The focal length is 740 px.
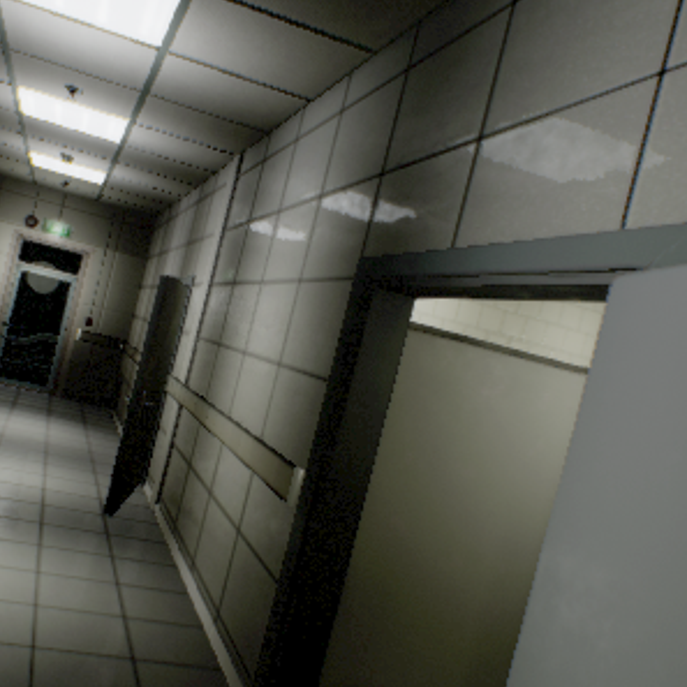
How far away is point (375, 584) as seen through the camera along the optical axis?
3487 millimetres

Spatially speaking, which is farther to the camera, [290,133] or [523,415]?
[290,133]

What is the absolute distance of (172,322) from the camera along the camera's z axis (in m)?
6.74

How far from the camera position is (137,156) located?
7.58 m

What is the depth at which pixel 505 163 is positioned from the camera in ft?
8.26

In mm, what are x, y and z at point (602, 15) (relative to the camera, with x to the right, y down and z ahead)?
(714, -926, 2237)

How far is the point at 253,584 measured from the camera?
12.2ft

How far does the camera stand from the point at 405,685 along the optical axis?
359 centimetres

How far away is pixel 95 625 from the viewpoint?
3855 millimetres

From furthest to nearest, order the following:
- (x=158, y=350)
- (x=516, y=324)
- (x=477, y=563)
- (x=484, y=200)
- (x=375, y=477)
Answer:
(x=516, y=324), (x=158, y=350), (x=477, y=563), (x=375, y=477), (x=484, y=200)

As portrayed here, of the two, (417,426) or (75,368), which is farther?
(75,368)

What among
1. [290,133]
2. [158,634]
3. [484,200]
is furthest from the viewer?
[290,133]

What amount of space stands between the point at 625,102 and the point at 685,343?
0.91 meters

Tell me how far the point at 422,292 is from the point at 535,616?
1563mm

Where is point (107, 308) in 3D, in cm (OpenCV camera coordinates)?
(-399, -57, 1200)

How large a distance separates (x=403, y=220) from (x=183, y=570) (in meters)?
3.11

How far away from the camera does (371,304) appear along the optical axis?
10.6ft

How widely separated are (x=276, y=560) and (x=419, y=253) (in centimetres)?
165

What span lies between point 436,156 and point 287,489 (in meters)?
1.62

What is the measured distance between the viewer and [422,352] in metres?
3.49

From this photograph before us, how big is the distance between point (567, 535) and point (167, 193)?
28.1 ft

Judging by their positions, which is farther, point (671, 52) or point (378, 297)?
point (378, 297)

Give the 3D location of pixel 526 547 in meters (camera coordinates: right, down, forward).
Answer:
(0.87, 1.01, 3.78)
